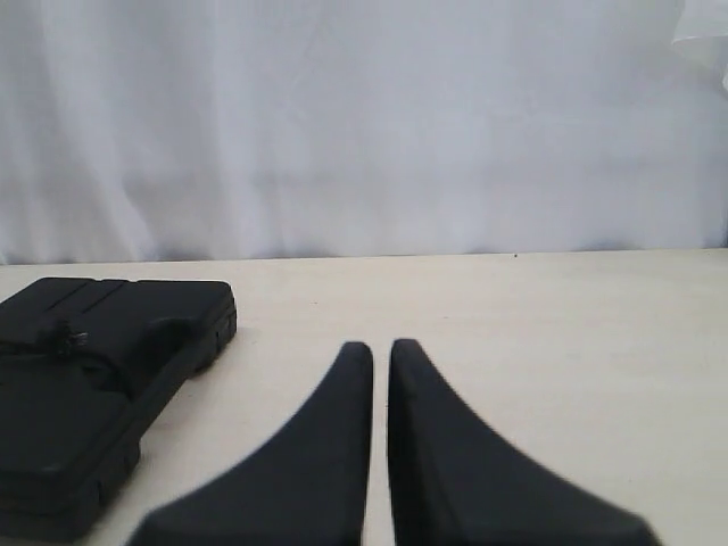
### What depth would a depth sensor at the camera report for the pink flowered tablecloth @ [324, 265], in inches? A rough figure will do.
I can't spot any pink flowered tablecloth.

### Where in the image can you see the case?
[80, 398]

